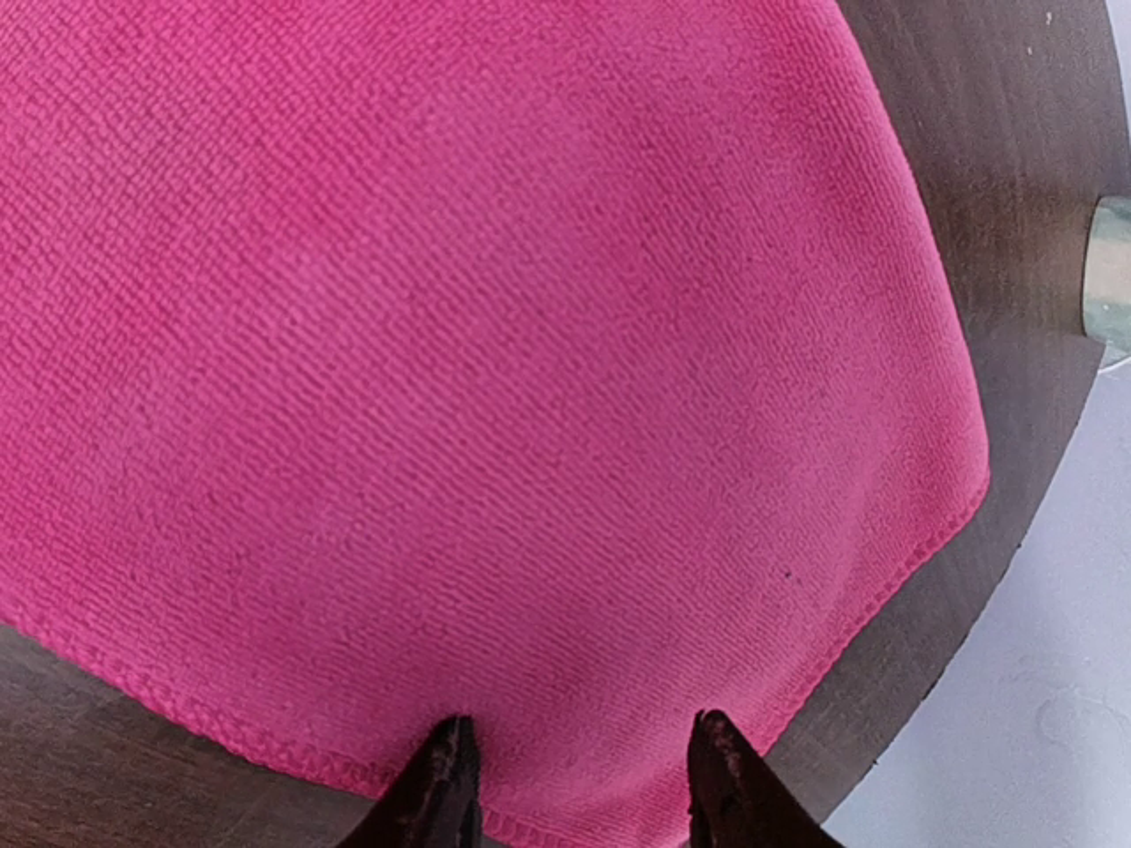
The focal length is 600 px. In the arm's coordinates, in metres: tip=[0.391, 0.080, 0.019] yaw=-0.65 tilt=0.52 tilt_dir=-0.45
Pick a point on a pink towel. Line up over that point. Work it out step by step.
Pink towel: pixel (485, 361)
Spot straight below the gripper: (566, 719)
Error right in the image ≈ -0.009 m
Error up in the image ≈ 0.065 m
Image right, in the arm's axes = (cos(yaw), sin(yaw)) = (cos(-0.65), sin(-0.65)) = (0.796, -0.605)
Image up, in the arm's axes = (-sin(yaw), cos(yaw)) = (0.605, 0.796)
Move = error right * image right + error up * image up = -0.009 * (0.796, -0.605) + 0.065 * (0.605, 0.796) = (0.032, 0.057) m
Goal = tip + move = (0.391, 0.080) + (0.032, 0.057) = (0.423, 0.137) m
Length of the move = sqrt(0.032^2 + 0.057^2) = 0.065 m
Lined up already (within 0.02 m)? 0.065 >= 0.02, so no
